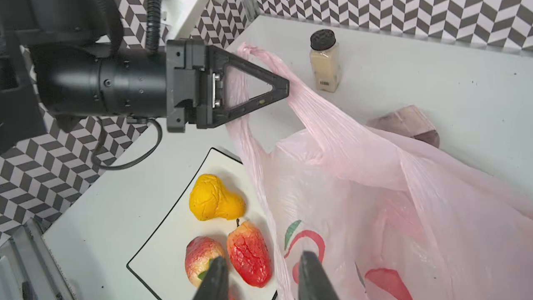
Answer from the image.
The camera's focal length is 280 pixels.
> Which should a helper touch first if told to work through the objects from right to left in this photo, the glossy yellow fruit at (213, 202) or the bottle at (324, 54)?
the bottle
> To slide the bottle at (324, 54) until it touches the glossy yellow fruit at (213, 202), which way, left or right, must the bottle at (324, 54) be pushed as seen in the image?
left
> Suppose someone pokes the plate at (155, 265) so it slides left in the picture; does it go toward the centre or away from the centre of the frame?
away from the centre
